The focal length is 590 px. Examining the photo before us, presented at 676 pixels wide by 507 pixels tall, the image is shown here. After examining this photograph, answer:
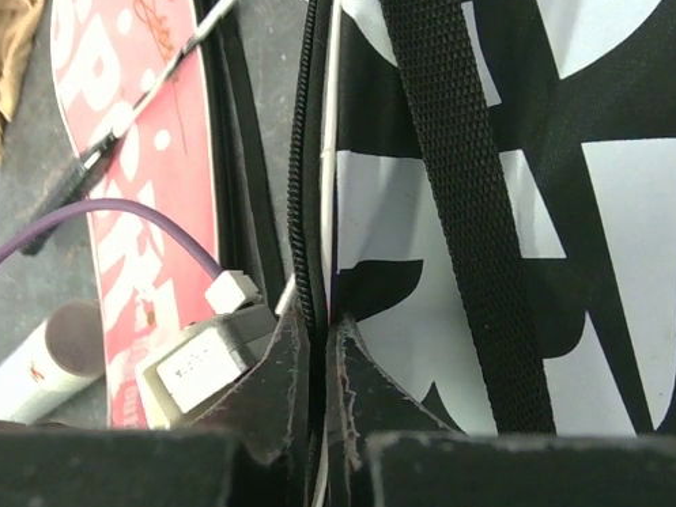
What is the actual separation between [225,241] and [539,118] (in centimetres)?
22.4

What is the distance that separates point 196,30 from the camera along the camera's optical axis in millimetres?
422

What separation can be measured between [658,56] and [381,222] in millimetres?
117

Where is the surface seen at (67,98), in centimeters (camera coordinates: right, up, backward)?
(-26.7, 15.3, -57.4)

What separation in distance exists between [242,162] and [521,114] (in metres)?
0.22

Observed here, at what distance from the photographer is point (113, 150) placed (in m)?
0.51

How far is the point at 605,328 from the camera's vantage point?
19.9 centimetres

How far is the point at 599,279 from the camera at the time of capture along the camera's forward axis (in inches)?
7.87

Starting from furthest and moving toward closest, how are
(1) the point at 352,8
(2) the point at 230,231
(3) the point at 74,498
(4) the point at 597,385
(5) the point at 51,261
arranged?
(5) the point at 51,261 → (2) the point at 230,231 → (4) the point at 597,385 → (1) the point at 352,8 → (3) the point at 74,498

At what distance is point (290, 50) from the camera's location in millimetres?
370

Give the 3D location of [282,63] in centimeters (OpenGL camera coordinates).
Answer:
(-3.6, 12.1, -37.4)

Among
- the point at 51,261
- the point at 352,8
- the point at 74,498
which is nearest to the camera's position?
the point at 74,498

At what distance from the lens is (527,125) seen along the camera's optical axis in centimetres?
21.3

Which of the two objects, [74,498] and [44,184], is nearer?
[74,498]

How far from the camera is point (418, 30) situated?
140 mm

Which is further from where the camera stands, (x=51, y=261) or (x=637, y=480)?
(x=51, y=261)

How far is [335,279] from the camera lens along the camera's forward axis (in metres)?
0.13

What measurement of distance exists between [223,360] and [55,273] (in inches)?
18.44

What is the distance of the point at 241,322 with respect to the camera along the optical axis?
236mm

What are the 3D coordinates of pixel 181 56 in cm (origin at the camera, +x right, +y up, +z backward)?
(-11.5, 14.5, -43.1)

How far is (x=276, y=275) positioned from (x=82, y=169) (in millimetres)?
257

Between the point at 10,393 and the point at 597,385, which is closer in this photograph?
the point at 597,385

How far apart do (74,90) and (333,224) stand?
1.728 feet
